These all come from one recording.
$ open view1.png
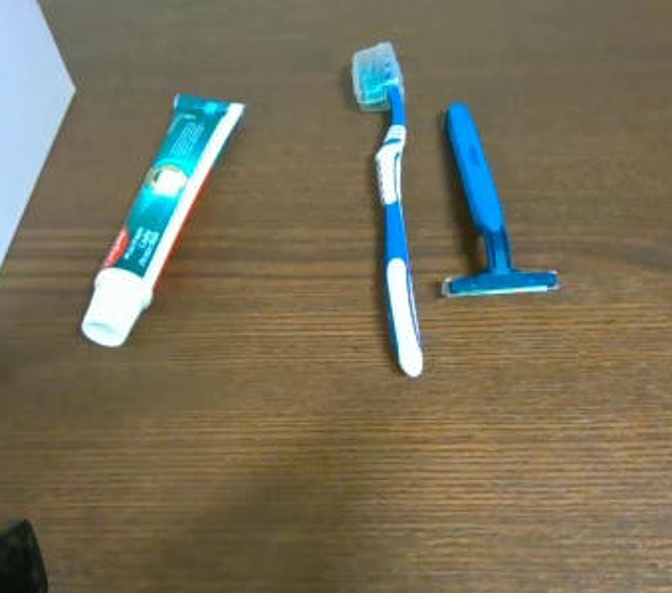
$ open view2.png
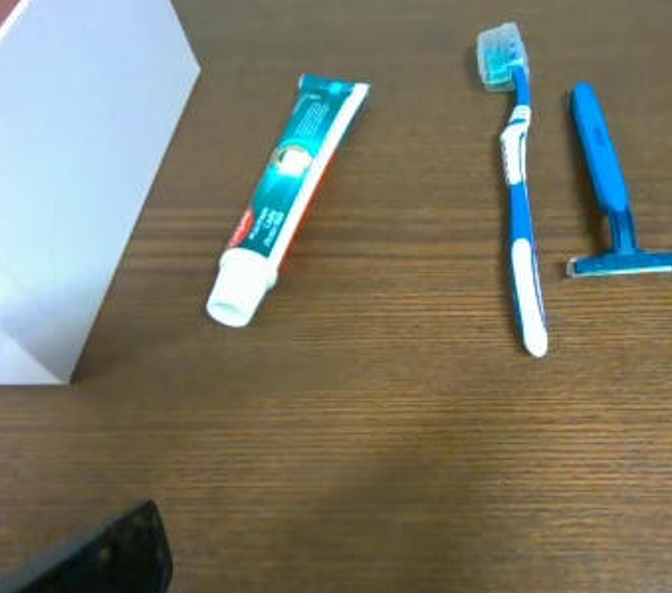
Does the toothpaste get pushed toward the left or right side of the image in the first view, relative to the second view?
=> left
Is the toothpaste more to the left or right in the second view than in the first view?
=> right
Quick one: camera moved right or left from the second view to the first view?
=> right
